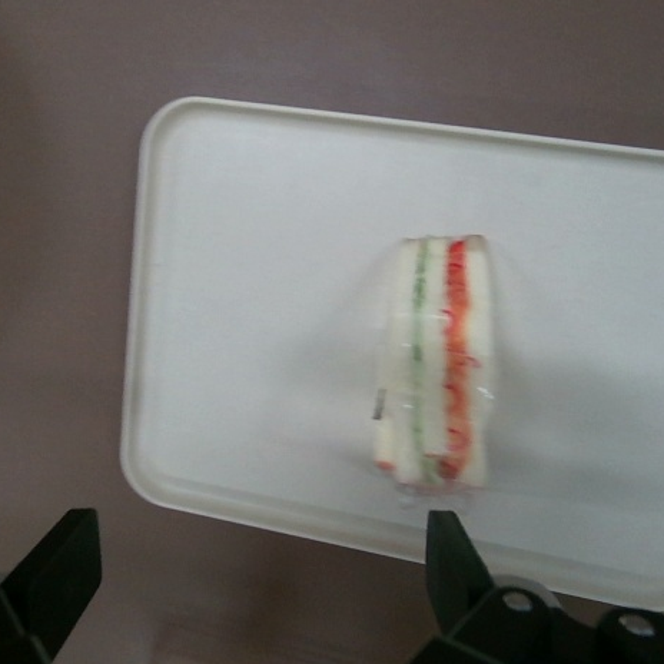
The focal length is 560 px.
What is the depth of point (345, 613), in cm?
38.5
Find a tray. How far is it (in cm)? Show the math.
Location: (274, 211)
Opposite edges: (419, 559), (470, 130)
Size in pixels = √((470 - 419)² + (559 - 130)²) = 432 px
True size ≈ 26.9 cm
Depth = focal length × true size / size in pixels = 560 × 26.9 / 432 = 34.9 cm
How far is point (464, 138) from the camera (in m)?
0.31
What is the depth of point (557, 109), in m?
0.30
